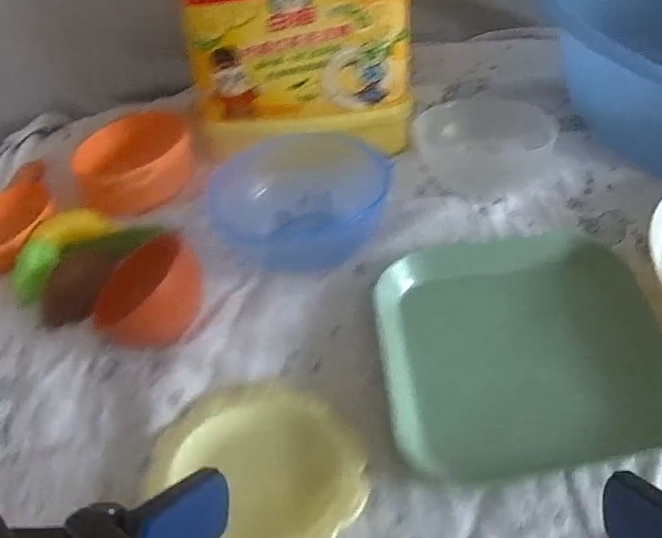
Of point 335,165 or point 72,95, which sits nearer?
point 335,165

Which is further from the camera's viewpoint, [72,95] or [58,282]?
[72,95]

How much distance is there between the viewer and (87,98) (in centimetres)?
53.9

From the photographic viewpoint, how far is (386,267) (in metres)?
0.326

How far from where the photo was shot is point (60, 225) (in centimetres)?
36.7

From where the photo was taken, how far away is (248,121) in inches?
15.51

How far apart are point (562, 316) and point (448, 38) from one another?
30.8cm

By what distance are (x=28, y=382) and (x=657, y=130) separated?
41.9 cm

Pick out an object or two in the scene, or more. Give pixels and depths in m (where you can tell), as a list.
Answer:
- small yellow scalloped plate (266,465): 0.245 m
- small blue bowl (300,209): 0.375 m
- clear bowl (486,140)
- green square plate (526,354): 0.274 m

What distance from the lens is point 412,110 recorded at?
0.404 m

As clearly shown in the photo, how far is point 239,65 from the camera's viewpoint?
1.203 feet

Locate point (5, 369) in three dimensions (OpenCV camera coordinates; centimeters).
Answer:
(-19.9, 5.4, 31.1)

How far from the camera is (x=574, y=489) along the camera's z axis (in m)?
0.219

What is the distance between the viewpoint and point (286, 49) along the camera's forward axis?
35.6cm

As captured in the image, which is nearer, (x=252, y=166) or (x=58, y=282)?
(x=58, y=282)

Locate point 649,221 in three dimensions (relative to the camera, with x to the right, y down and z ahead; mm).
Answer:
(201, -35, 334)

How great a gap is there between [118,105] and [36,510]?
416 mm

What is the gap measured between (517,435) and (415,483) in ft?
0.168
